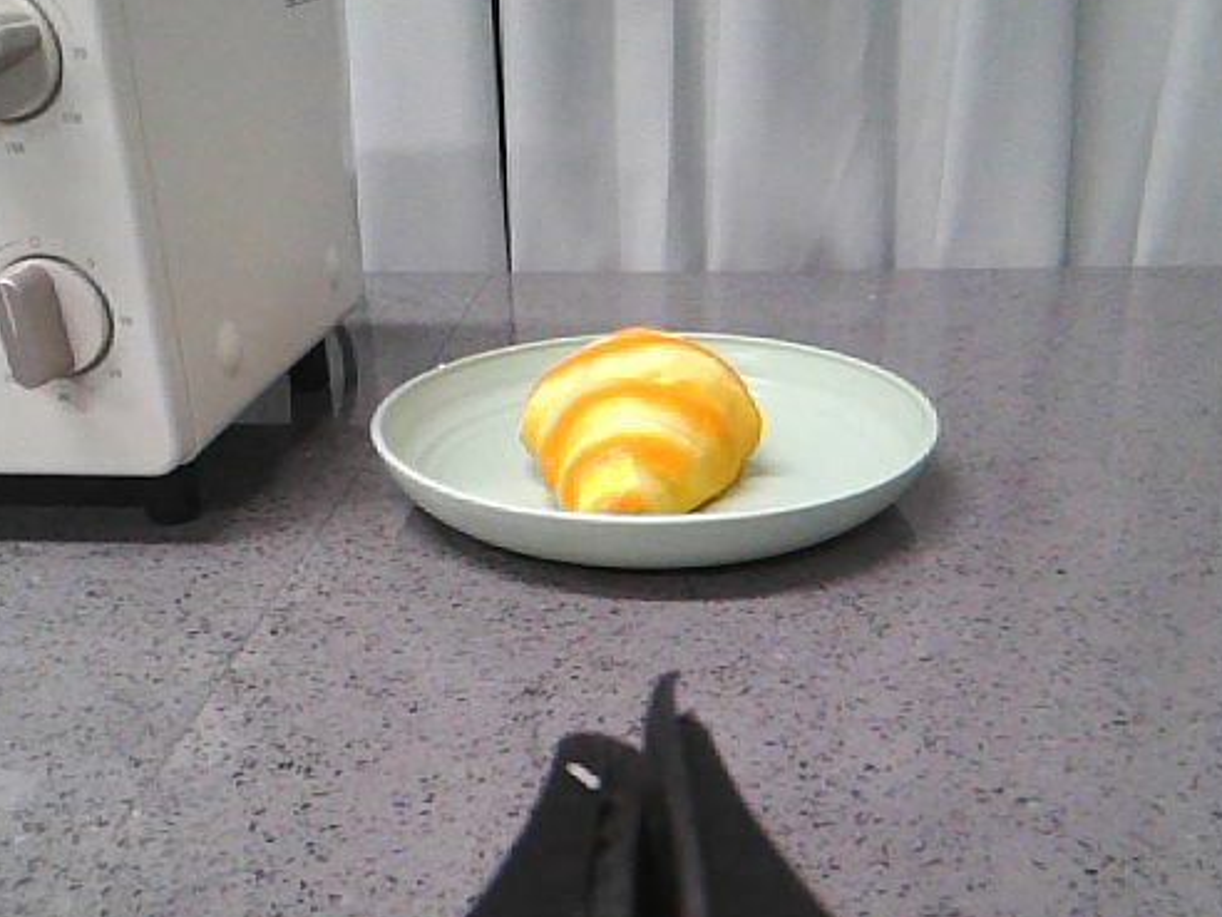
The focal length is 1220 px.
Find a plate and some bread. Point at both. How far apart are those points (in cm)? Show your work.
Plate: at (850, 431), depth ≈ 46.2 cm
Bread: at (639, 423), depth ≈ 38.9 cm
Difference in the image plane ≈ 8.1 cm
Depth difference = 46.2 - 38.9 = 7.3 cm
Straight-line distance = √(difference in the image plane² + depth difference²) = √(8.1² + 7.3²) = 10.9 cm
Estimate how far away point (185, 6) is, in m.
0.380
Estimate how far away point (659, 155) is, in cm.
72.6
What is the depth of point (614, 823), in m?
0.093
